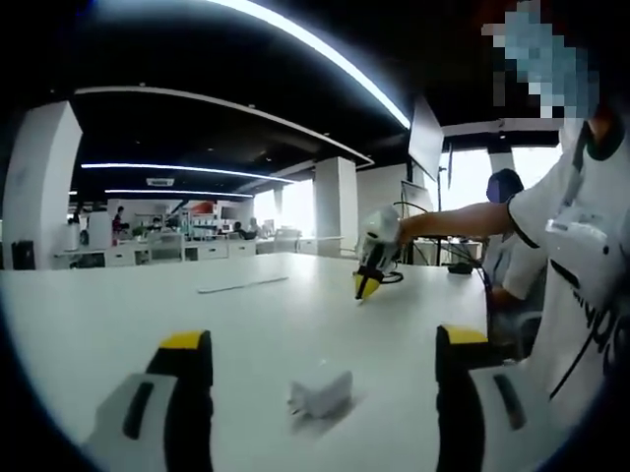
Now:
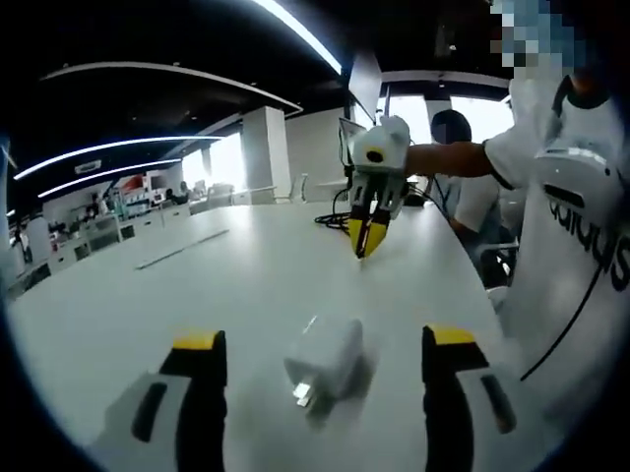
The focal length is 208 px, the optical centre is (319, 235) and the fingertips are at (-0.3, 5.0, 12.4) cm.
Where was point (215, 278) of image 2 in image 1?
[265, 318]
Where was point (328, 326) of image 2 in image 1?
[326, 369]
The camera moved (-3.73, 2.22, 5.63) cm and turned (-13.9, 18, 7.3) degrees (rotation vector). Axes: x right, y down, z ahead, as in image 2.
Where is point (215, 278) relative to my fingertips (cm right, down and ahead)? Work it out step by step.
Same point in image 1: (265, 318)
Lens distortion: too large to triangulate
Estimated depth ≈ 27.5 cm
Right of the camera ≈ -15.4 cm
Down from the camera ≈ 6.4 cm
From the fingertips = (right, down, depth) - fingertips = (-15.4, 6.4, 27.5) - (-0.3, 5.0, 12.4) = (-15.1, 1.4, 15.1) cm
Would the fingertips close on that exact spot? no
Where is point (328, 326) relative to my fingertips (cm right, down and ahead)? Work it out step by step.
Same point in image 1: (326, 369)
Lens distortion: too large to triangulate
Estimated depth ≈ 11.4 cm
Right of the camera ≈ 0.5 cm
Down from the camera ≈ 5.4 cm
From the fingertips = (right, down, depth) - fingertips = (0.5, 5.4, 11.4) - (-0.3, 5.0, 12.4) = (0.8, 0.4, -1.0) cm
Would the fingertips close on that exact spot? yes
